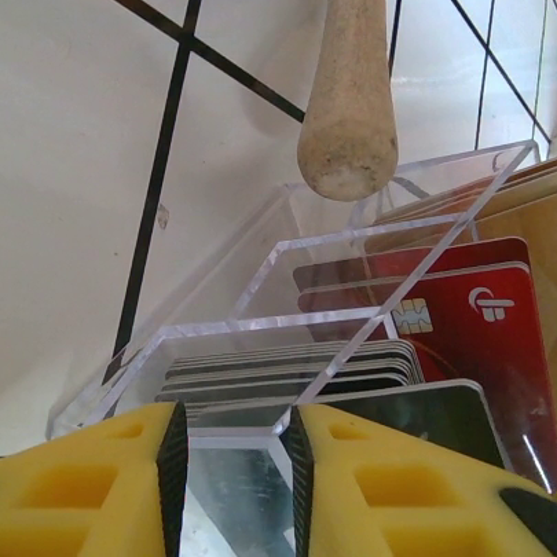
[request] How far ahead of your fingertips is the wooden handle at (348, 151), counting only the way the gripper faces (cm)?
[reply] 4.1 cm
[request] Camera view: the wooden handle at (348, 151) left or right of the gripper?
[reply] right
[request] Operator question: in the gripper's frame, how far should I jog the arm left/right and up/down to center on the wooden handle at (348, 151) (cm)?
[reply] right: 2.4 cm / up: 3.6 cm
